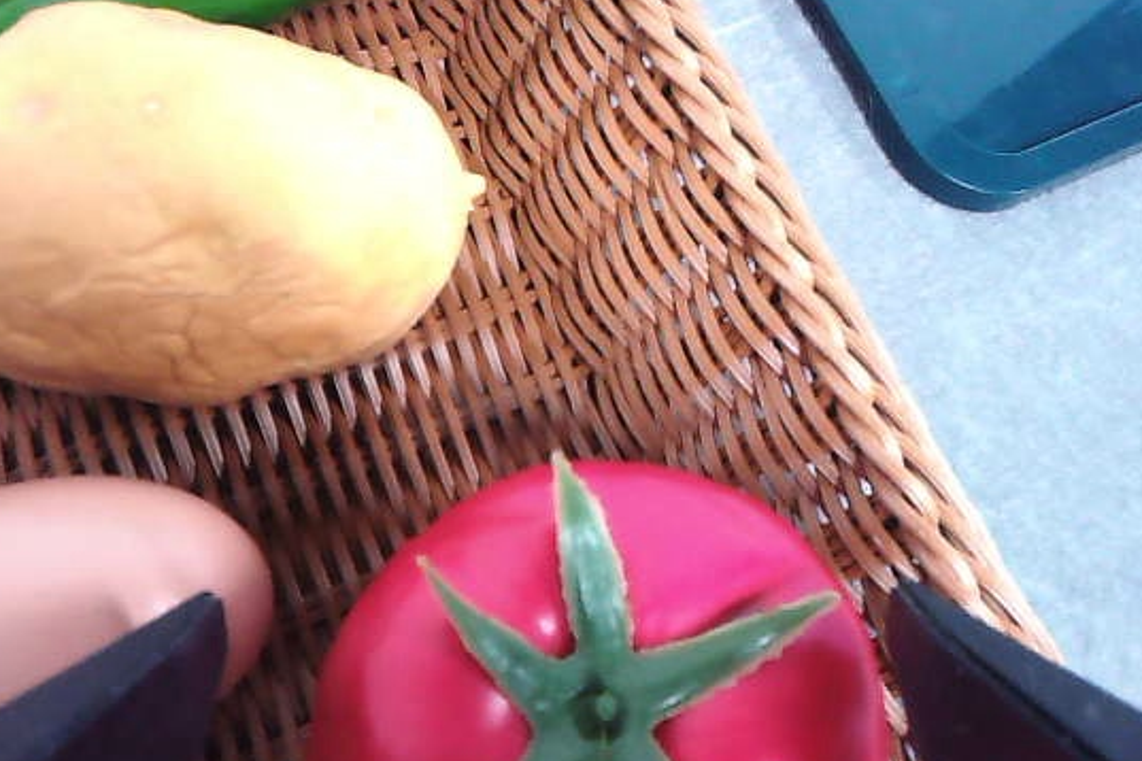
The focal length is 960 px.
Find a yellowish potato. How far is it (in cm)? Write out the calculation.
Position in the image: (162, 198)
Edge pixels: (138, 395), (192, 18)
Apparent size = √((192 − 138)² + (395 − 18)²) = 381 px
True size ≈ 6.2 cm
Distance from the camera = focal length × true size ÷ apparent size = 960 × 6.2 ÷ 381 = 15.6 cm
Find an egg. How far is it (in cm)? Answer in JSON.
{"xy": [45, 583], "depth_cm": 14.3}
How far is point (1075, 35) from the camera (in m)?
0.258
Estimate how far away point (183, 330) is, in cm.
15.1
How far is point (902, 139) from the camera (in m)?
0.241
